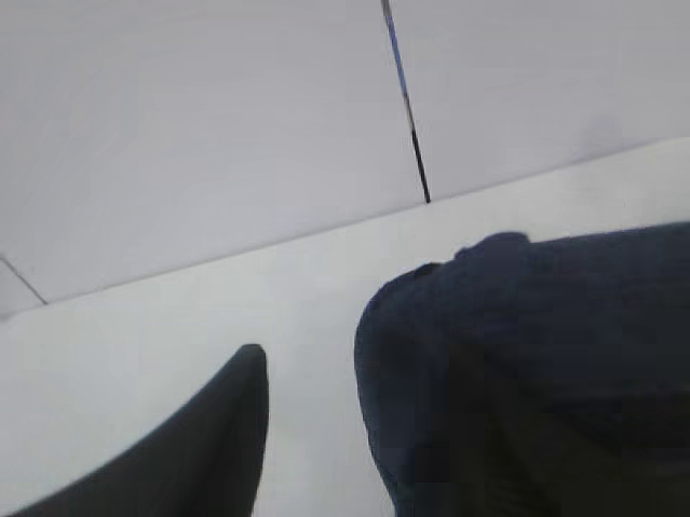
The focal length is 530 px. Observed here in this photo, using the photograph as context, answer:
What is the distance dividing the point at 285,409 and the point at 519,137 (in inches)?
10.51

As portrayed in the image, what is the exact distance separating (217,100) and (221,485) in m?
0.305

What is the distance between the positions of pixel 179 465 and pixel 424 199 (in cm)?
36.5

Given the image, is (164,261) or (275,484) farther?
(164,261)

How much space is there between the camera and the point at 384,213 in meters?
0.422

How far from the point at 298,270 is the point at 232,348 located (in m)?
0.075

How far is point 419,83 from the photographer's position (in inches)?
14.74

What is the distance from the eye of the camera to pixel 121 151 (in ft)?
1.210

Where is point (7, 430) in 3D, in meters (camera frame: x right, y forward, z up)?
(-0.238, 0.381, -0.121)

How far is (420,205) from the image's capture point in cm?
41.3

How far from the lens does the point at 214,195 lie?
1.310 feet

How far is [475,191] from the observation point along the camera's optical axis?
401mm

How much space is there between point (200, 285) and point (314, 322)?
117mm

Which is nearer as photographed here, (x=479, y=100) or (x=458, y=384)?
(x=458, y=384)

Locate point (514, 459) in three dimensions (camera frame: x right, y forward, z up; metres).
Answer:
(0.024, 0.076, -0.028)

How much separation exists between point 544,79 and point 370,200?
0.505 ft

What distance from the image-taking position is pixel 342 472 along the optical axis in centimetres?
28.5

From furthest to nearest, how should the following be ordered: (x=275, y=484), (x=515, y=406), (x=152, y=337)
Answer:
1. (x=152, y=337)
2. (x=275, y=484)
3. (x=515, y=406)

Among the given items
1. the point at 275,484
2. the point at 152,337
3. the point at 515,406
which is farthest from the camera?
the point at 152,337

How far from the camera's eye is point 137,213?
1.334ft

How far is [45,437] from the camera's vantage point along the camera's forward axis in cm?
36.5

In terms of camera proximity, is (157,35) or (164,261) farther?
(164,261)

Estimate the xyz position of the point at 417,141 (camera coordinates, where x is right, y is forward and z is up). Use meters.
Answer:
(0.055, 0.400, 0.088)
